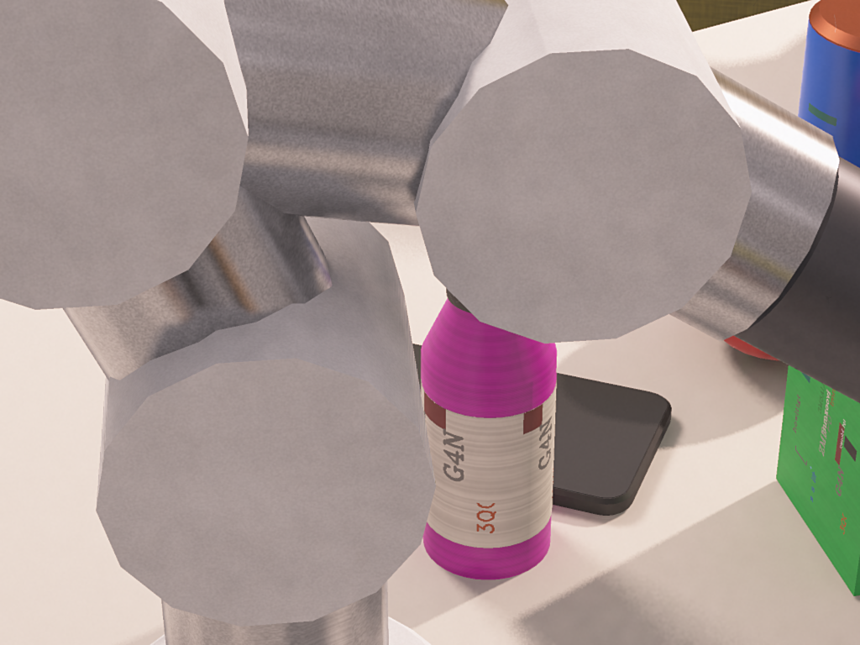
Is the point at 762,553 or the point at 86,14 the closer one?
the point at 86,14

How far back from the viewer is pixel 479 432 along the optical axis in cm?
67.1

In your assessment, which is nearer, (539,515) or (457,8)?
(457,8)

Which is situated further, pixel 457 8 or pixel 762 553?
pixel 762 553

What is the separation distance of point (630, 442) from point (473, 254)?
27.5cm

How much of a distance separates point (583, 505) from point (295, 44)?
12.28 inches

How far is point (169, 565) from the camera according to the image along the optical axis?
19.99 inches

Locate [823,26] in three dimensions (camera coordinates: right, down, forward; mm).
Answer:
(172, -129, 851)

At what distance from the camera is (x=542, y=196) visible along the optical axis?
0.497 meters

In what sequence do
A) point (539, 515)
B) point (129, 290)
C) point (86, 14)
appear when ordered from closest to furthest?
point (86, 14), point (129, 290), point (539, 515)

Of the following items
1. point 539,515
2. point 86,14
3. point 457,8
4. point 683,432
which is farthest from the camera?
point 683,432

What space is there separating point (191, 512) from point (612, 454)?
28.9cm

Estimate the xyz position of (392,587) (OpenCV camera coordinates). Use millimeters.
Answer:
(-13, 96, 704)

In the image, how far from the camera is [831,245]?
20.74 inches

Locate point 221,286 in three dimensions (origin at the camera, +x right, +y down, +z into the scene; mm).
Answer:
(-52, -9, 483)

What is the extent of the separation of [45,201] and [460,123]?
0.343 ft

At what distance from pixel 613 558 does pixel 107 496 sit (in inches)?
10.69

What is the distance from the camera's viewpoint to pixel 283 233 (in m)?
0.496

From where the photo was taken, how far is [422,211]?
19.52 inches

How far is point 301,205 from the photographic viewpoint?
49.5 cm

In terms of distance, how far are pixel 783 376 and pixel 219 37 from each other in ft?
1.412

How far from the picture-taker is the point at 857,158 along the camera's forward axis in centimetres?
86.0

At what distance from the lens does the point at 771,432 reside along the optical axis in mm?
782
